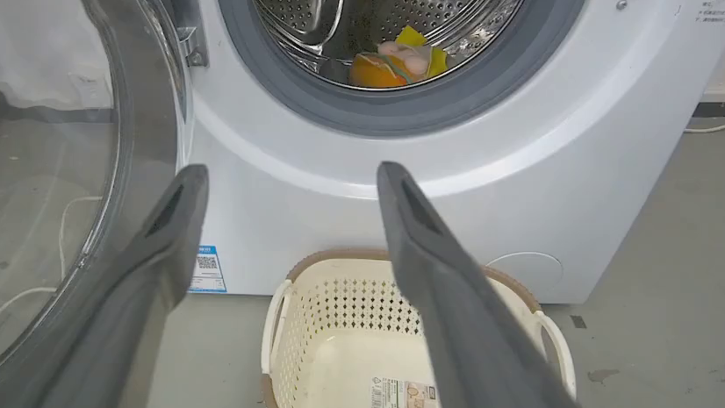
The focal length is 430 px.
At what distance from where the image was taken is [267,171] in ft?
1.642

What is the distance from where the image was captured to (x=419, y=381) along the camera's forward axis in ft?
2.028

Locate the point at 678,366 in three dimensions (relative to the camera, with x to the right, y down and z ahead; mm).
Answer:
(432, 221, 665)

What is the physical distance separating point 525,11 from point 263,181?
1.103 feet

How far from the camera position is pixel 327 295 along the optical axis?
0.616 m

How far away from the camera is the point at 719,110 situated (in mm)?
1104

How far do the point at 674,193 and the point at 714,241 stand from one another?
0.413 feet

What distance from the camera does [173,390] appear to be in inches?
23.21

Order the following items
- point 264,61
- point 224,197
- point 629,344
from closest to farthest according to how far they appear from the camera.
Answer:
point 264,61, point 224,197, point 629,344

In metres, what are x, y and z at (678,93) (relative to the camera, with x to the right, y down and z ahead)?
(0.310, -0.110, 0.448)

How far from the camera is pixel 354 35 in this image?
0.793 meters

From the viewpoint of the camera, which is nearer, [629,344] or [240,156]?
[240,156]

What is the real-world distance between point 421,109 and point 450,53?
252mm

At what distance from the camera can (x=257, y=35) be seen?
15.89 inches

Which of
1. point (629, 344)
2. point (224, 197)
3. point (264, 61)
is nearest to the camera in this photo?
point (264, 61)

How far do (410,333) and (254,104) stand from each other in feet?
1.317

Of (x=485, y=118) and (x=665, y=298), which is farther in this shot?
(x=665, y=298)

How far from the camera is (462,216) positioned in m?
0.556

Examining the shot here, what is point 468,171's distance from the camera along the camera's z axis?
1.725 ft

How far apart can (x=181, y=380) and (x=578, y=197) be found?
0.569m

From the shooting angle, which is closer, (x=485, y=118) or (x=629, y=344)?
(x=485, y=118)

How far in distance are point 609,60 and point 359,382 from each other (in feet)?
1.602

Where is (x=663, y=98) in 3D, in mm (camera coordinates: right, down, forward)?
(298, -105, 451)
